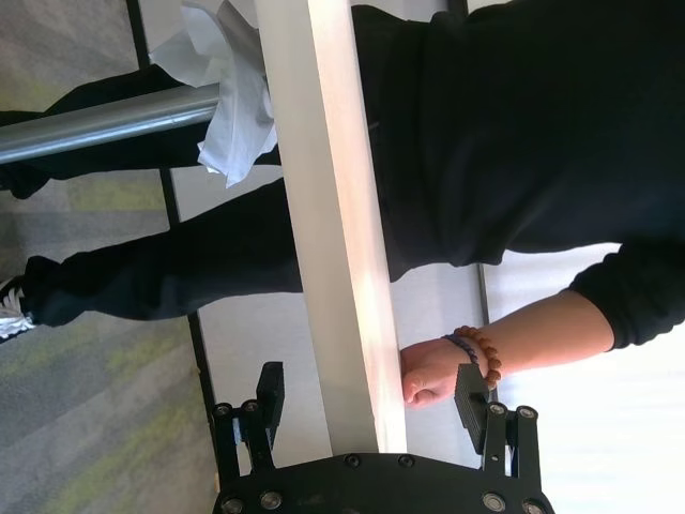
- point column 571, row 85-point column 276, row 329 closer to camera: point column 571, row 85
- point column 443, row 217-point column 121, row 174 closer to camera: point column 443, row 217
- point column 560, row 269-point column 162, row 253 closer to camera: point column 162, row 253
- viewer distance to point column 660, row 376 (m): 1.2
